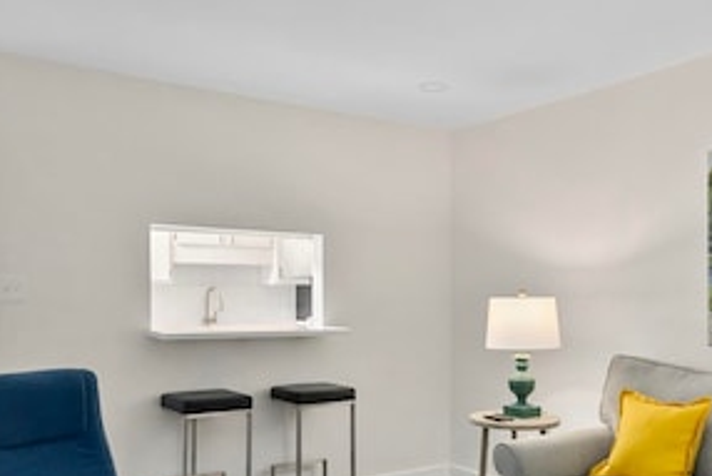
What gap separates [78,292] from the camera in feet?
12.7

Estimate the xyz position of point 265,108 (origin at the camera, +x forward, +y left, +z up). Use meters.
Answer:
(4.56, 0.53, 0.76)

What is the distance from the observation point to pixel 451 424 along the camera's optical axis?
512cm

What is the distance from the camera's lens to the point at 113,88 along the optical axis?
4.05 meters

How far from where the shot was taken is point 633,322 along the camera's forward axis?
155 inches

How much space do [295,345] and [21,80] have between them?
204cm

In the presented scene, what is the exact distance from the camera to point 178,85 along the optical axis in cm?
425

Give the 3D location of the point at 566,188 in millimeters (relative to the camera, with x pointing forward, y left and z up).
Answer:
(4410, -1232, 283)

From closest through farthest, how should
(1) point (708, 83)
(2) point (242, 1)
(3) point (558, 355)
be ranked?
1. (2) point (242, 1)
2. (1) point (708, 83)
3. (3) point (558, 355)

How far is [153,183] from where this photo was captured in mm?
4136

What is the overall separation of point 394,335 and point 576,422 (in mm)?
1313

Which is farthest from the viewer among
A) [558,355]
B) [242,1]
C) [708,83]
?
[558,355]

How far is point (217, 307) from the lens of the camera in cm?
451

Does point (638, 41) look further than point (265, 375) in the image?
No

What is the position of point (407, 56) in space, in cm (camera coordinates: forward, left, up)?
(373, -25, 87)

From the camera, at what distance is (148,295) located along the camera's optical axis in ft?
13.3

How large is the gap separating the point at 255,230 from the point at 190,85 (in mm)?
878

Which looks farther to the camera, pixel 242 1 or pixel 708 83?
pixel 708 83

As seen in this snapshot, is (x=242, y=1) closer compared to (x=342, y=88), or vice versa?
(x=242, y=1)

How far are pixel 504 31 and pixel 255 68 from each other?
1.31 meters

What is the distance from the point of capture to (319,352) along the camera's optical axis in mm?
4647

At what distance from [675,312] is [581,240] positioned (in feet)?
2.41

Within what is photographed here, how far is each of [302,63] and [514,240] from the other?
69.6 inches
